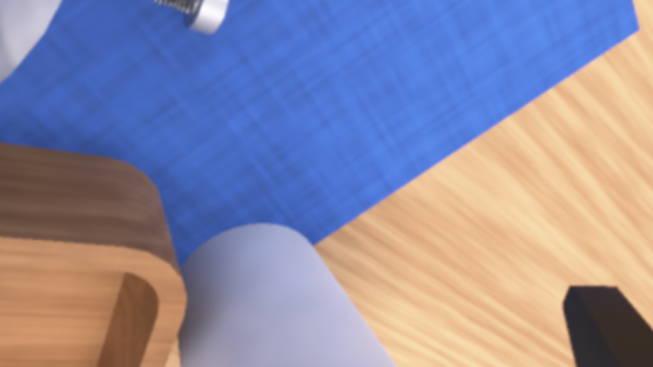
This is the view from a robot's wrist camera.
What is the direct line distance between the surface at (322, 177) and the tray at (47, 321)? 10.7 cm
does the surface at (413, 87) exceed 40 cm in distance from the camera no
Determine whether the tray at (47, 321) is positioned at a distance of less than 14 cm from the camera. no
